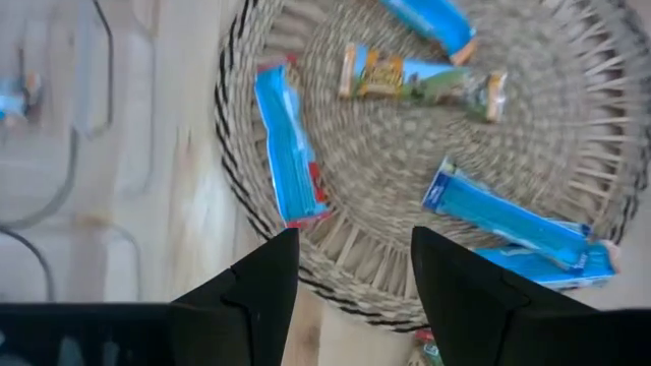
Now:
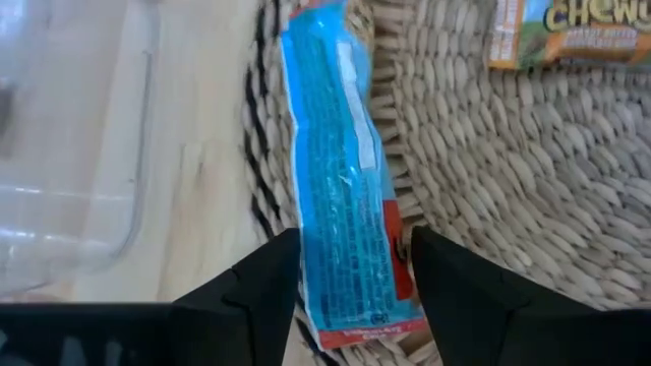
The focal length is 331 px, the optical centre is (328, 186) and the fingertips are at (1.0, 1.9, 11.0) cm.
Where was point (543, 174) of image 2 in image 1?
[361, 146]
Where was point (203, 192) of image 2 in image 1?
[191, 154]
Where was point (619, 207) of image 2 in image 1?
[390, 161]
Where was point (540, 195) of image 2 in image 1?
[360, 156]
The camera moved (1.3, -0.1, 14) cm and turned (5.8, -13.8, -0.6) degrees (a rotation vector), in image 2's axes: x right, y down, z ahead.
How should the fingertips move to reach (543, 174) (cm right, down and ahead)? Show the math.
Match in image 1: (361, 146)
Lens distortion: small
Corrected for the turn = (361, 146) rotated by (-5.8, 13.8, 0.6) degrees = (445, 179)
Shift in x = 445 - 543 = -98 px
Pixels from centre = 445 - 328 = 117 px
Depth = (focal length * move right - pixels from centre * move ahead) / shift = (331 * 1.3 - 117 * 14) / (-98) = (430.3 - 1638) / (-98) = -1207.7 / (-98) = 12.3 cm
Right of the camera = (x - centre x) * depth / focal length = (543 - 328) * 12.3 / 331 = 8.0 cm
Down from the camera = (y - centre y) * depth / focal length = (174 - 186) * 12.3 / 331 = -0.4 cm
From the fingertips = (right, down, depth) - fingertips = (8.0, -0.4, 12.3) - (1.0, 1.9, 11.0) = (7.0, -2.3, 1.3) cm
Is that point where the fingertips would close? no
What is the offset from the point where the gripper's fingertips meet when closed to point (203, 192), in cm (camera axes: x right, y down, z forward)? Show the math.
Match in image 1: (191, 154)
Lens distortion: small
Corrected for the turn = (191, 154) rotated by (-5.8, 13.8, 0.6) degrees = (278, 188)
Shift in x = 278 - 203 = 75 px
Pixels from centre = 278 - 328 = -50 px
Depth = (focal length * move right - pixels from centre * move ahead) / shift = (331 * 1.3 - (-50) * 14) / 75 = (430.3 - (-700)) / 75 = 1130.3 / 75 = 15.1 cm
Right of the camera = (x - centre x) * depth / focal length = (203 - 328) * 15.1 / 331 = -5.7 cm
Down from the camera = (y - centre y) * depth / focal length = (192 - 186) * 15.1 / 331 = 0.3 cm
From the fingertips = (right, down, depth) - fingertips = (-5.7, 0.3, 15.1) - (1.0, 1.9, 11.0) = (-6.7, -1.6, 4.1) cm
Is that point where the fingertips would close? no
